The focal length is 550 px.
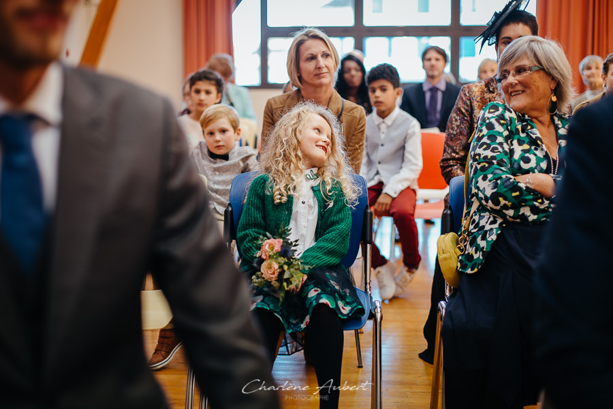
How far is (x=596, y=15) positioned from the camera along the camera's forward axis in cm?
760

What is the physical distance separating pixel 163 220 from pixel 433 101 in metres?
5.00

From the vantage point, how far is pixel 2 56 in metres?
0.57

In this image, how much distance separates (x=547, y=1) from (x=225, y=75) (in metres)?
5.13

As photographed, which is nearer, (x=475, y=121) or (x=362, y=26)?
(x=475, y=121)

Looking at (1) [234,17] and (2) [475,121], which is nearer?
(2) [475,121]

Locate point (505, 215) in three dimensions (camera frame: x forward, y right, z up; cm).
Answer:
(182, 65, -3)

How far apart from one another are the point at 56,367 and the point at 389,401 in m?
1.84

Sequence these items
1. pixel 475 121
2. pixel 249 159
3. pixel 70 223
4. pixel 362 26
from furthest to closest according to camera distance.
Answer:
pixel 362 26
pixel 249 159
pixel 475 121
pixel 70 223

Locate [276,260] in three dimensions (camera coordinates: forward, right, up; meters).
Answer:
(1.96, -0.10, -0.20)

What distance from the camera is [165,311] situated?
2166mm

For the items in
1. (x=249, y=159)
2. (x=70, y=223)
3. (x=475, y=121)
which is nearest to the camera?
(x=70, y=223)

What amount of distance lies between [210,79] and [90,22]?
5.18 meters

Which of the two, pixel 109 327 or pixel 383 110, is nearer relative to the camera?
pixel 109 327

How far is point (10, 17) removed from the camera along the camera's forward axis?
550 mm

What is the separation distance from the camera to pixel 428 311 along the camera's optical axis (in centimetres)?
337

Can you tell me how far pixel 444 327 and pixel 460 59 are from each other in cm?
700

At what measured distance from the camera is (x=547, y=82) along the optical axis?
1939mm

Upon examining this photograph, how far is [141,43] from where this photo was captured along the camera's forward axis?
8.46 meters

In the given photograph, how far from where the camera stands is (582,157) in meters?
0.77

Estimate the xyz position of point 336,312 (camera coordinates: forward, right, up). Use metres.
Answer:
(1.92, 0.10, -0.37)

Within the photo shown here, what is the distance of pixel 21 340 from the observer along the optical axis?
596mm

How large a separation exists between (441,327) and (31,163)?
156cm
